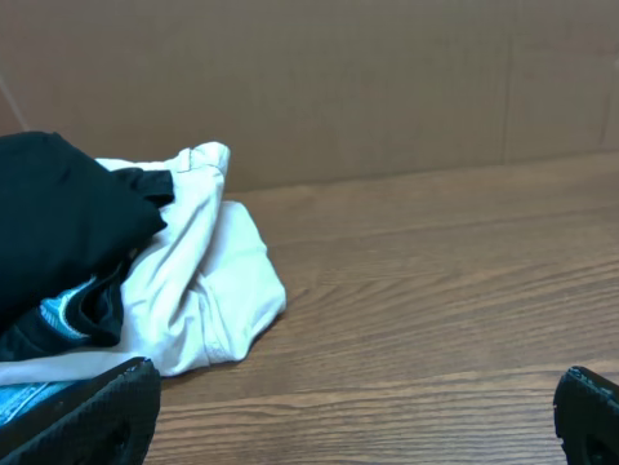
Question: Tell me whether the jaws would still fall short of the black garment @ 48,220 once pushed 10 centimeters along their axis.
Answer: yep

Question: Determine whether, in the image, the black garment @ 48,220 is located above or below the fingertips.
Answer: above

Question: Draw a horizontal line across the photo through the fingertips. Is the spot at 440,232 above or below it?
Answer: above

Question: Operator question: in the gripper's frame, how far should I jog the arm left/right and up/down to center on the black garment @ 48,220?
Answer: left by 227 millimeters; down by 52 millimeters

